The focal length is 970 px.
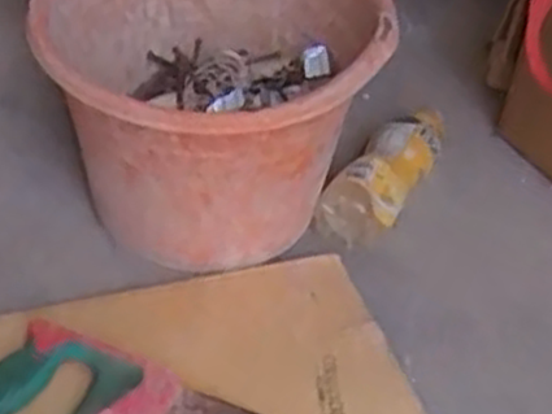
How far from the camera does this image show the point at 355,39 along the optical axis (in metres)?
0.77

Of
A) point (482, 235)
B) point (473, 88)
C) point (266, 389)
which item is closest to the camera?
point (266, 389)

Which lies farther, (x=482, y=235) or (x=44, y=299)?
(x=482, y=235)

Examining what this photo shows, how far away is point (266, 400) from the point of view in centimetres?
67.9

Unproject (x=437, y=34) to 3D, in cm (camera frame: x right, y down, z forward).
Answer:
(18.1, -19.6, 110.8)

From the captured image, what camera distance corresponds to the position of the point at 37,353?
2.177ft

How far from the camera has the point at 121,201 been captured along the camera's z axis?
2.387 feet

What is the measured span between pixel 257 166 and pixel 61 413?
0.22 meters

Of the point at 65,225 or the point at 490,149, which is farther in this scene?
the point at 490,149

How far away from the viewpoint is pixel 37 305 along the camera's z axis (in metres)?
0.72

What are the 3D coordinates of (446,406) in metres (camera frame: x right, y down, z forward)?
(0.124, 0.146, 0.727)

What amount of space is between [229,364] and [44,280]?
16.2cm

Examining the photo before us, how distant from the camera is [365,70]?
2.185ft

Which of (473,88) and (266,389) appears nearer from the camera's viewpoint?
(266,389)

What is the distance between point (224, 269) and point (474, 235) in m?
0.23

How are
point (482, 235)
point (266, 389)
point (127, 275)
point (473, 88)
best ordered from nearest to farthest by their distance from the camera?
point (266, 389)
point (127, 275)
point (482, 235)
point (473, 88)

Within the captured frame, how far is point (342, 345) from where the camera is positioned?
0.72 meters

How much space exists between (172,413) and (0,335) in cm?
14.2

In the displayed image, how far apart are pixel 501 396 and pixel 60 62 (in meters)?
0.40

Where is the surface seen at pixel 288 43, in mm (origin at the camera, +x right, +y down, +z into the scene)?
(11, -140, 828)

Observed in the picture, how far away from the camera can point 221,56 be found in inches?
33.17

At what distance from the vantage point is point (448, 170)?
0.89 m

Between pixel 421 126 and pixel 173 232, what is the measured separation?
0.26 metres
